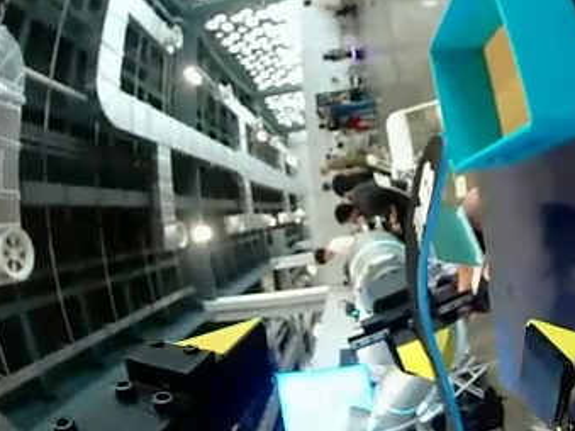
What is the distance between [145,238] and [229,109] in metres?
3.47

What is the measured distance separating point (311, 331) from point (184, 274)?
9.846ft

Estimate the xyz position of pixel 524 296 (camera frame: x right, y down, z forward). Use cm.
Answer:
(53.0, 19.8, 67.4)

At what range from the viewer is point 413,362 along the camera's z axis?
0.901 ft

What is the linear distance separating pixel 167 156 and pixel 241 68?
9.099 ft

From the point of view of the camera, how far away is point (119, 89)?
17.443 feet

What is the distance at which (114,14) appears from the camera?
16.204 ft

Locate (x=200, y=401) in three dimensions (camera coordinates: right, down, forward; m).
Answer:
(-0.025, 0.045, 0.079)

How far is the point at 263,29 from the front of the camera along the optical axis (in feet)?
23.82

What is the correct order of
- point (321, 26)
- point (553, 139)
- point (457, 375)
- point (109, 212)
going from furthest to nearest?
point (321, 26), point (109, 212), point (457, 375), point (553, 139)

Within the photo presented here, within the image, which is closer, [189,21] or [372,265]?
[372,265]

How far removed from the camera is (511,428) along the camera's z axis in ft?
7.96

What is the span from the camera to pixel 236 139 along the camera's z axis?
8094 millimetres

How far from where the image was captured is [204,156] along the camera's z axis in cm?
741.3

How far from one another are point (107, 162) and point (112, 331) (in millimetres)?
2708

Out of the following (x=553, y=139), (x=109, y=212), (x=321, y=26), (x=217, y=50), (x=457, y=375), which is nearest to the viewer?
(x=553, y=139)

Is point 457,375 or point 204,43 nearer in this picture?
point 457,375

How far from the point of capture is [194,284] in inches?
298.56

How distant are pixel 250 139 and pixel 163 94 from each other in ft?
7.63

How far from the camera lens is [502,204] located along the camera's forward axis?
741mm

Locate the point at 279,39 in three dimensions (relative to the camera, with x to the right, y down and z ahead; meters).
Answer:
(-0.387, -3.850, 7.339)

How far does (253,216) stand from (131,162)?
3.18m

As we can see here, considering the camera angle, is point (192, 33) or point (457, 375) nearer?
point (457, 375)
